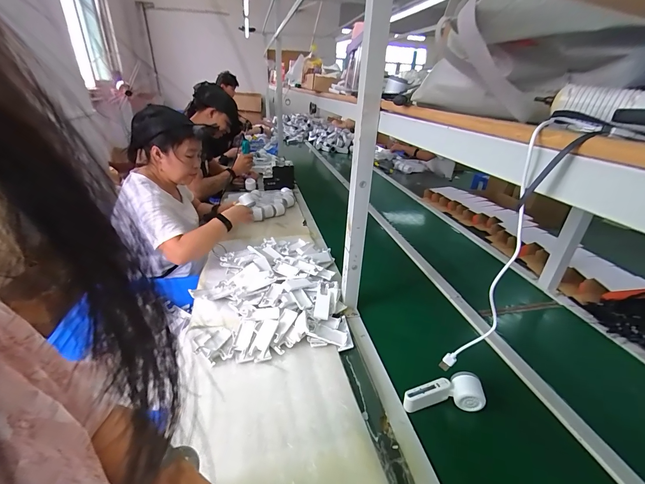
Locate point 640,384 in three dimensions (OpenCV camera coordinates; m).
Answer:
(0.738, 0.329, 0.691)

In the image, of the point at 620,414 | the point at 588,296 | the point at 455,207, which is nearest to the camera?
the point at 620,414

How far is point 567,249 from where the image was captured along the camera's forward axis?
98.6 centimetres

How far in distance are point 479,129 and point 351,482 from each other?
0.554 meters

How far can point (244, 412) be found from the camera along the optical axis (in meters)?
0.573

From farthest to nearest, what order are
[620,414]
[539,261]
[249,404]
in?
[539,261] > [620,414] > [249,404]

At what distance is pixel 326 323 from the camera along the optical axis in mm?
763

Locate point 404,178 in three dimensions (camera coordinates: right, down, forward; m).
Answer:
(0.592, -0.455, 2.148)

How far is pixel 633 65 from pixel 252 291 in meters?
0.826

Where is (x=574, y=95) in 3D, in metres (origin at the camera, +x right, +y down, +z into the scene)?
(0.283, -0.164, 0.336)

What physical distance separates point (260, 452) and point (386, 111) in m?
0.674

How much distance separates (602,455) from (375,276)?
704mm

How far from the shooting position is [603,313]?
886 millimetres

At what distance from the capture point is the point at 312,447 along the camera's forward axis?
0.521m

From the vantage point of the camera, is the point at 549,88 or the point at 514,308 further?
the point at 514,308

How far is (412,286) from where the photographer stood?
3.411 ft

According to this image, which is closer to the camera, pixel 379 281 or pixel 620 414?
pixel 620 414

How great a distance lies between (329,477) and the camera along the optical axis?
0.484m

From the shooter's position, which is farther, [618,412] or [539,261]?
[539,261]

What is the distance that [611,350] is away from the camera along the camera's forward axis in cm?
78.0

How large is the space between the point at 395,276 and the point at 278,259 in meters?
0.440

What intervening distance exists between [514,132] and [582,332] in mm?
819

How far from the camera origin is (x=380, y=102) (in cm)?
60.2
